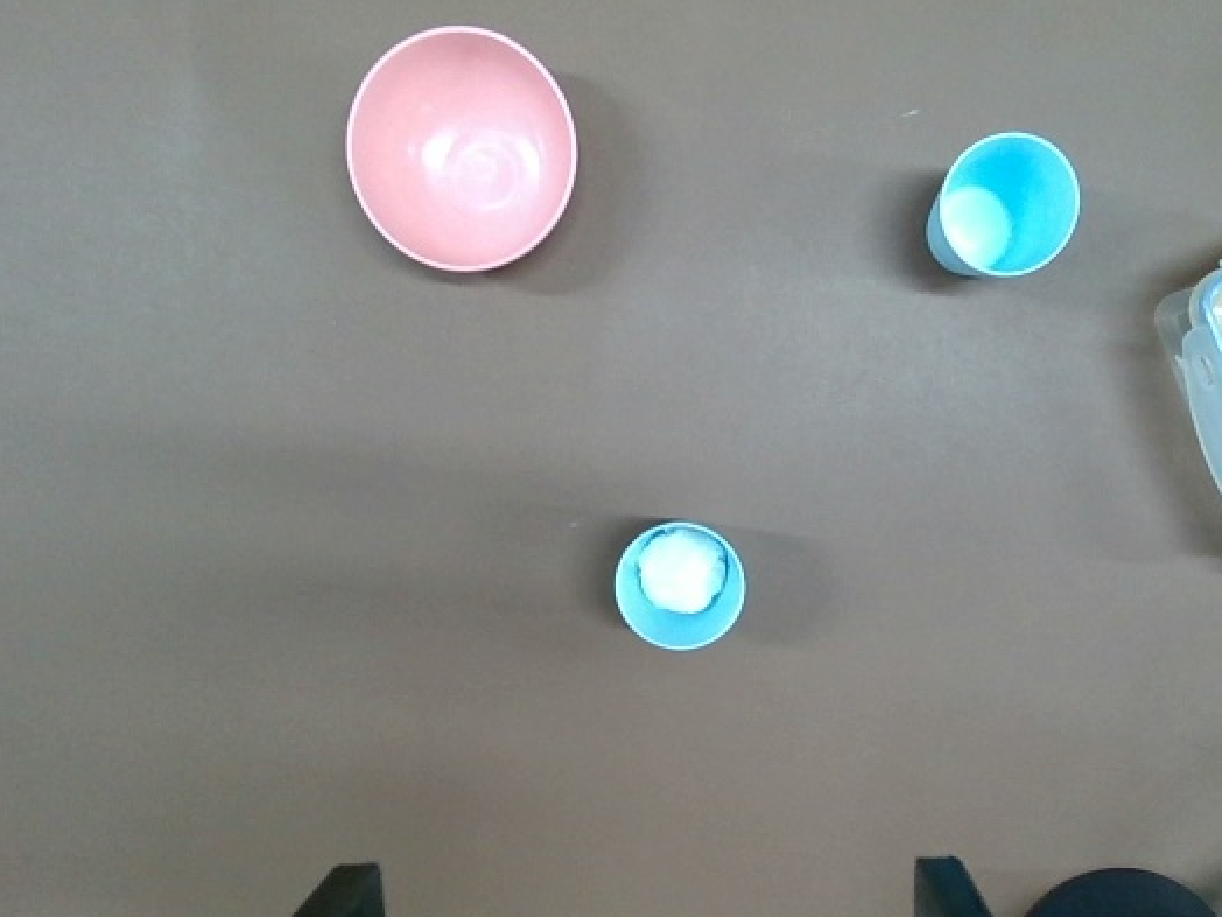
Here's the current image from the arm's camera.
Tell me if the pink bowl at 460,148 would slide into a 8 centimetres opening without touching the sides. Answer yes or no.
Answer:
No.
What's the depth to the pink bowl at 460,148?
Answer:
It's roughly 0.553 metres from the lens.
